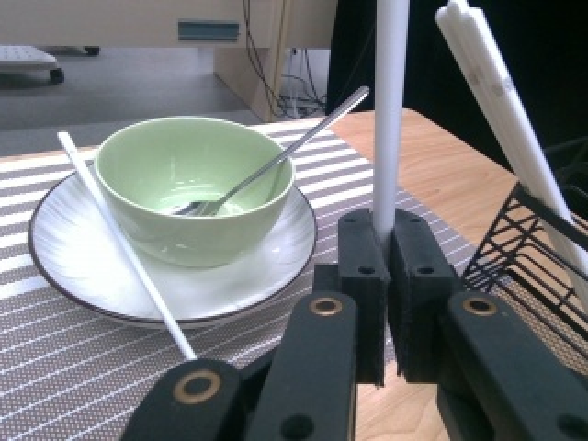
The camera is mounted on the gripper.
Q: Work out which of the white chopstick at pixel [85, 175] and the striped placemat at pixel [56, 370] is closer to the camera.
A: striped placemat
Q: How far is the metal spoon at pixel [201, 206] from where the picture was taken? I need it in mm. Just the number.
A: 273
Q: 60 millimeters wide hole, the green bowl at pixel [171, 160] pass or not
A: no
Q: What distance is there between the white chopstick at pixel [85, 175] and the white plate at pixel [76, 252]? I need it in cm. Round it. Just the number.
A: 5
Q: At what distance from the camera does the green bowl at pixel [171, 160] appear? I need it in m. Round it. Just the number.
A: 0.29
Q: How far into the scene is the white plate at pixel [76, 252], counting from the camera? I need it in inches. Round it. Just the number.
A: 10
